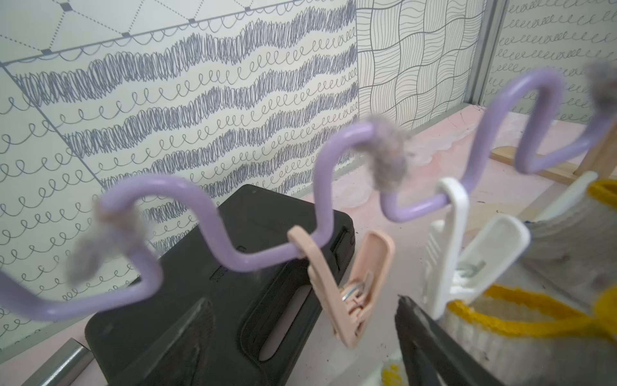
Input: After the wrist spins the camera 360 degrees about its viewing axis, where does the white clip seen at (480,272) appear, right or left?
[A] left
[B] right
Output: [B]
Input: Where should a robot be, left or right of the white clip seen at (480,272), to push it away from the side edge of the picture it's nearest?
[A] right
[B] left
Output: [A]
